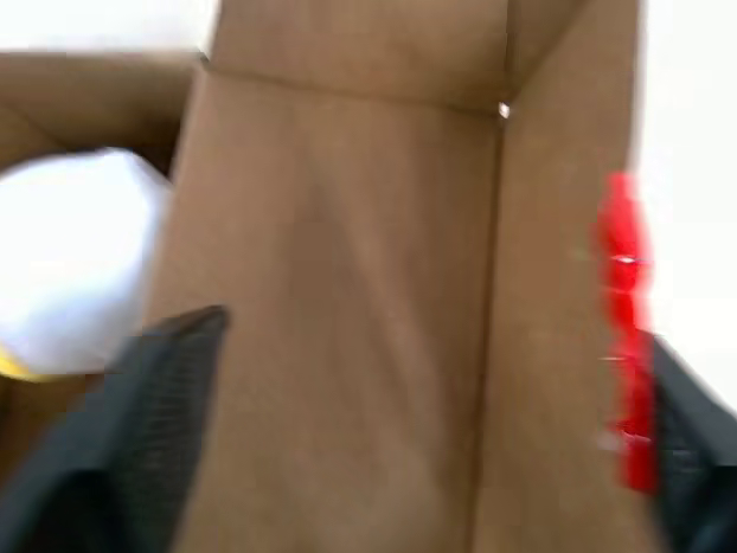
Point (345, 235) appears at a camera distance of 15.9 centimeters.
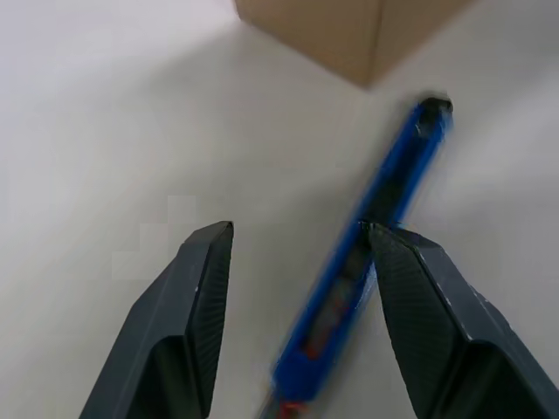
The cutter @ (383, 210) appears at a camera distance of 12.8 centimeters.
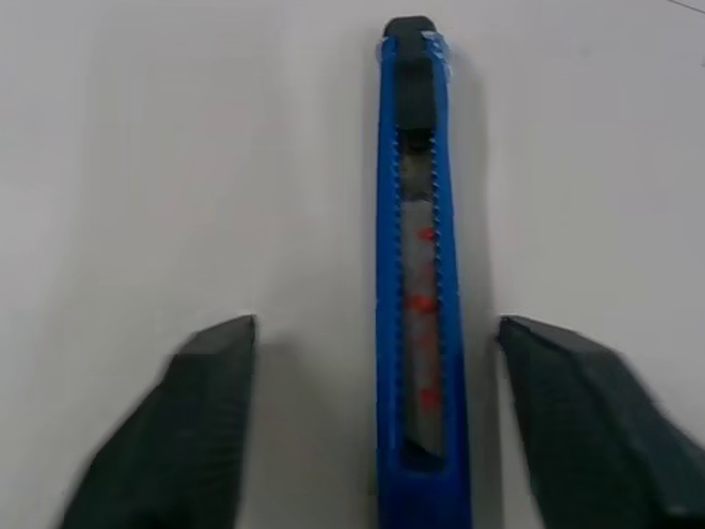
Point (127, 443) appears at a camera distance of 6.8 centimeters.
